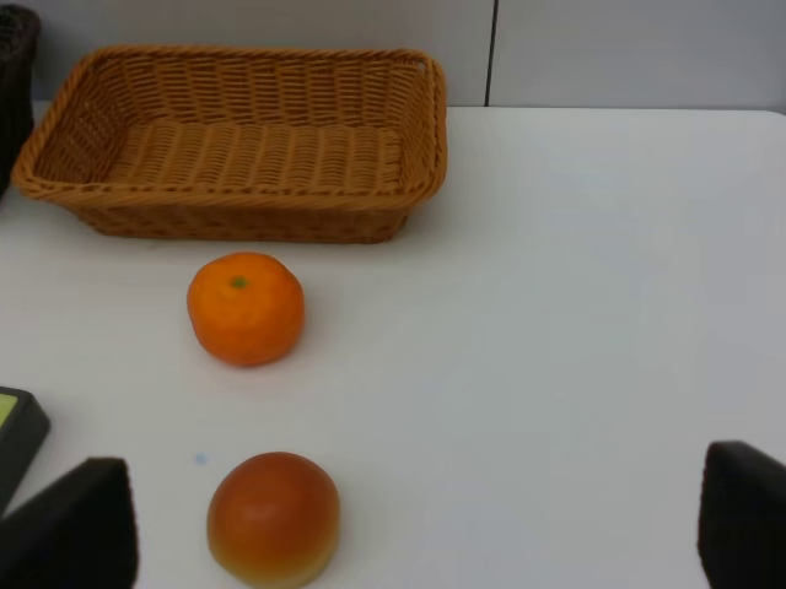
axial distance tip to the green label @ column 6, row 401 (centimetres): 27
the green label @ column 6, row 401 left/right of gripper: left
